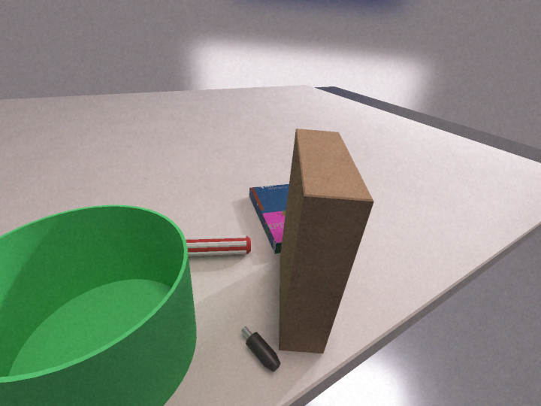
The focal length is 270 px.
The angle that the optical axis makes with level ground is 33 degrees.
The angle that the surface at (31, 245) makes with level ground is 90 degrees.
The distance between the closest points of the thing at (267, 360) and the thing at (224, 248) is 8.2 cm.
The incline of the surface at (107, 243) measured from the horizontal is 90 degrees.
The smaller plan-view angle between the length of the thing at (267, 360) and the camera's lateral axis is 47 degrees.
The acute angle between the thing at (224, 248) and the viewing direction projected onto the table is 80 degrees.
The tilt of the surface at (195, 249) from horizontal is 66 degrees.
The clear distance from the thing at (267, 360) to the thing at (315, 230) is 0.6 cm.
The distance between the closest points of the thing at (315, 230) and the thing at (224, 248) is 3.2 cm.
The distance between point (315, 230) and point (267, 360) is 11.4 cm.
